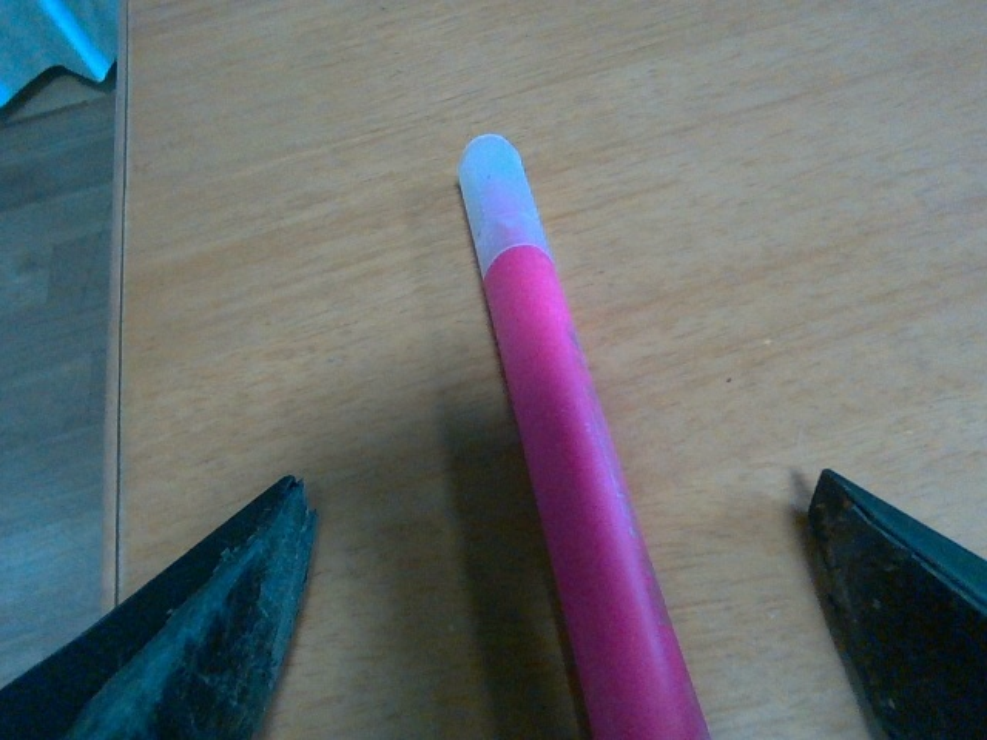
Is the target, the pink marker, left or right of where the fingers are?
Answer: Right
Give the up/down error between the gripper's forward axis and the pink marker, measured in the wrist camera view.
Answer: Down 1.0 cm
